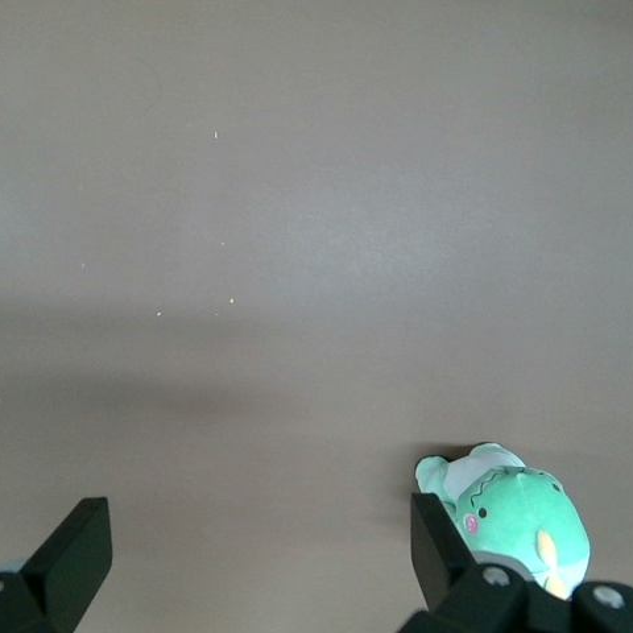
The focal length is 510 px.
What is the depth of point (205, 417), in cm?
57.4
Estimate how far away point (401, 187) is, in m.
0.554
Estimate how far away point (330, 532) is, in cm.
58.9
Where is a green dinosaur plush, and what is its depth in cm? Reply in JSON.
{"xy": [516, 516], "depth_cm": 41.1}
